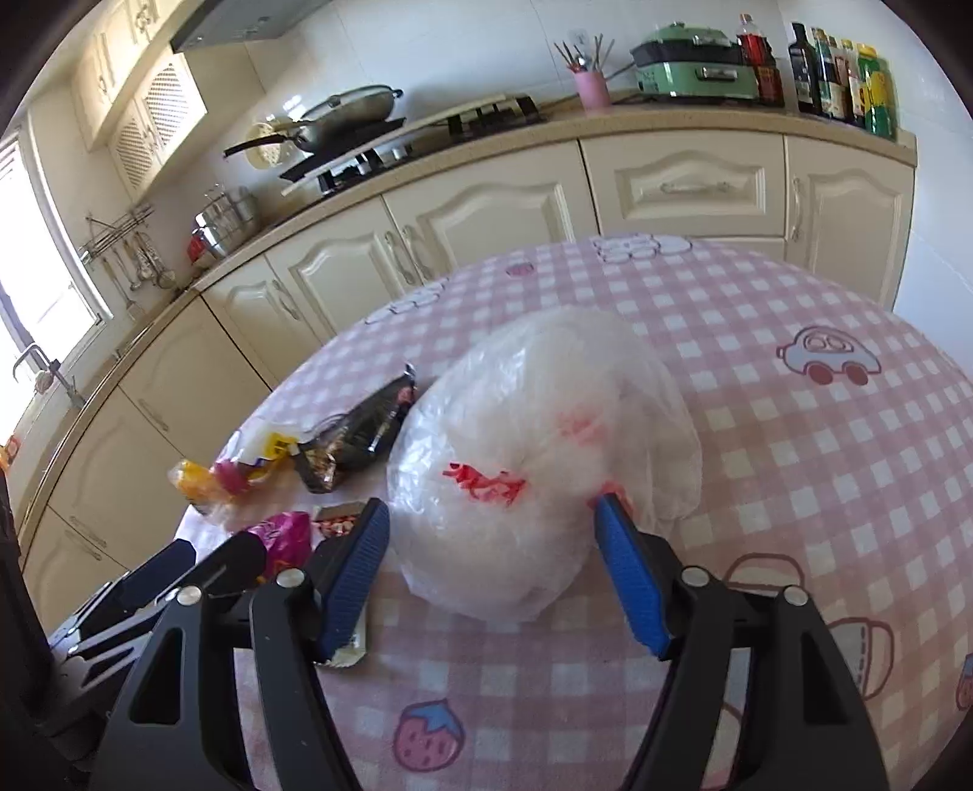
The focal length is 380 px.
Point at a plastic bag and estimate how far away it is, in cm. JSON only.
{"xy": [562, 410], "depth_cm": 11.2}
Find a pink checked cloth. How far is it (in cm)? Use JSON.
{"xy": [795, 415], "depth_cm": 12.8}
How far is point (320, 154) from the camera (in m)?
0.766
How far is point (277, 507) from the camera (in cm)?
19.3
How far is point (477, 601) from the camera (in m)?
0.108
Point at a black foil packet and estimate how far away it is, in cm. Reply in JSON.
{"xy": [363, 435], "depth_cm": 19.4}
